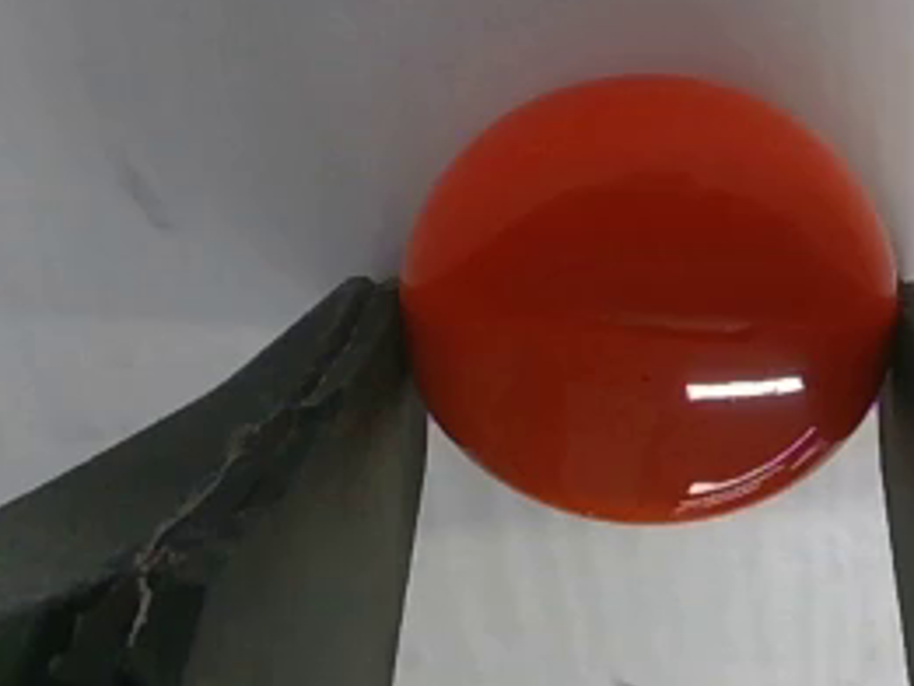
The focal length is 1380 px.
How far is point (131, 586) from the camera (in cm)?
6.9
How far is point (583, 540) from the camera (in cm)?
16.7
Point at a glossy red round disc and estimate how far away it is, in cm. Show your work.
Position in the image: (646, 271)
Opposite edges: (404, 299), (894, 299)
Apparent span = 894 − 404 = 490 px
Real span ≈ 4.6 cm
Depth = focal length × real span / apparent span = 1380 × 4.6 / 490 = 13.0 cm
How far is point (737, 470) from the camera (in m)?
0.131
